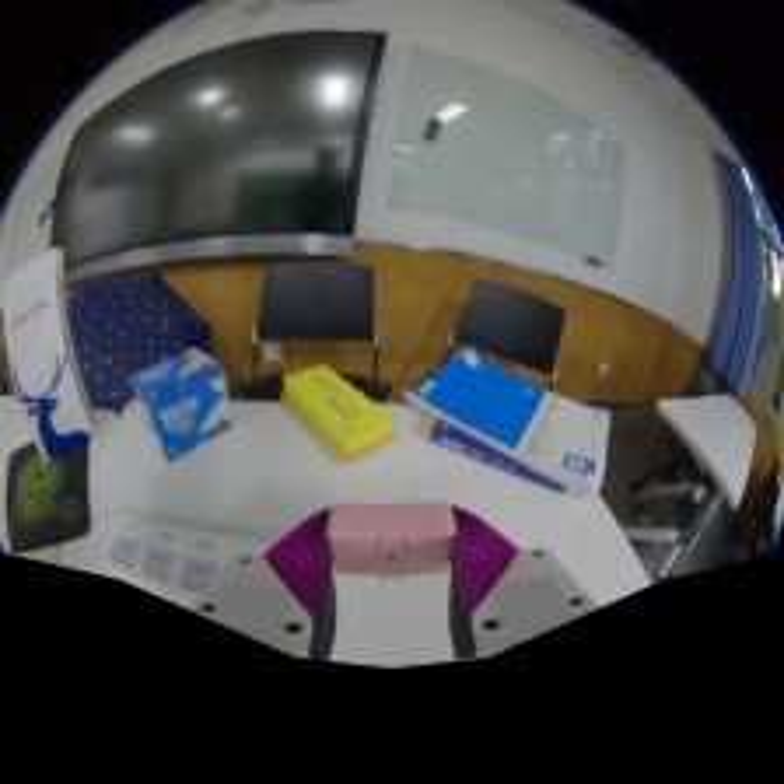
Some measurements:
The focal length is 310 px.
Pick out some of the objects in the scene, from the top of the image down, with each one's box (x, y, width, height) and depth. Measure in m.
1. black chair: [242, 262, 150, 140], 1.047 m
2. black chair: [444, 280, 123, 108], 1.180 m
3. blue and white book: [406, 346, 203, 151], 0.397 m
4. blue and white box: [130, 350, 101, 112], 0.289 m
5. thick blue book: [410, 350, 136, 98], 0.477 m
6. yellow box: [284, 364, 108, 98], 0.386 m
7. thick blue book: [424, 416, 140, 78], 0.404 m

